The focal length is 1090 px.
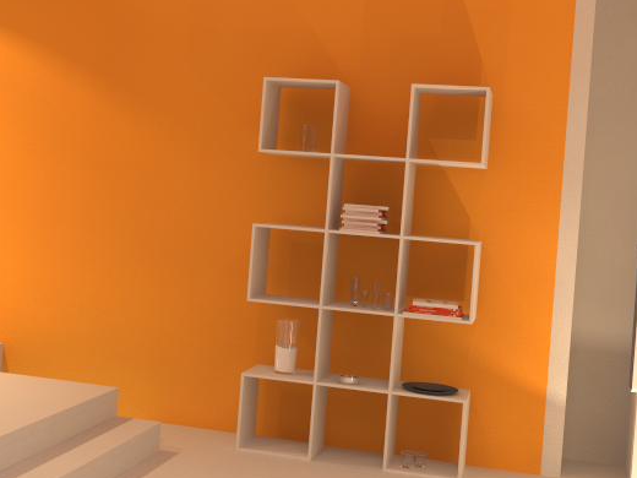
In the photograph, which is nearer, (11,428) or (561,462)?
(11,428)

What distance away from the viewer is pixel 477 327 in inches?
235

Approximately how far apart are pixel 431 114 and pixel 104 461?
2.56 m

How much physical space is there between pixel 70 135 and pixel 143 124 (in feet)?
1.55

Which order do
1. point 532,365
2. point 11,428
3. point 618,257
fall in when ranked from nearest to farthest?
point 11,428 < point 532,365 < point 618,257

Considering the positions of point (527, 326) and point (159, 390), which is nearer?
point (527, 326)

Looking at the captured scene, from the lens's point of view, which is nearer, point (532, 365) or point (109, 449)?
point (109, 449)

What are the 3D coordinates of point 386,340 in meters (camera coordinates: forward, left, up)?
(6.07, -0.37, -0.55)

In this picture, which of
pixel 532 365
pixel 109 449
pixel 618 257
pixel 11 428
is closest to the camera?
pixel 11 428

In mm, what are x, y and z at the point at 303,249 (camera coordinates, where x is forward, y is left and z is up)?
(6155, 89, -58)

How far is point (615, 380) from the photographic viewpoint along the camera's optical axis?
6330 millimetres

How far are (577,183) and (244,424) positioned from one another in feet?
7.20

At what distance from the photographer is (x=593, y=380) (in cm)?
635

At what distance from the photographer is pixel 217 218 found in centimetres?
625

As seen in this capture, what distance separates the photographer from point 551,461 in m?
5.92

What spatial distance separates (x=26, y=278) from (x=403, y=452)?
248cm

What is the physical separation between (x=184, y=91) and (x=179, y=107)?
0.32 feet

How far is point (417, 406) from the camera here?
605cm

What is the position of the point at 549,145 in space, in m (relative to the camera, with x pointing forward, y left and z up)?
(5.88, -1.22, 0.50)

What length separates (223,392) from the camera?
20.6 ft

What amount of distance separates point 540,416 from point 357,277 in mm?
1214

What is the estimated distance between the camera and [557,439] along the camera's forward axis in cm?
591

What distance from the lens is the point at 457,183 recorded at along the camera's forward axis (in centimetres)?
598
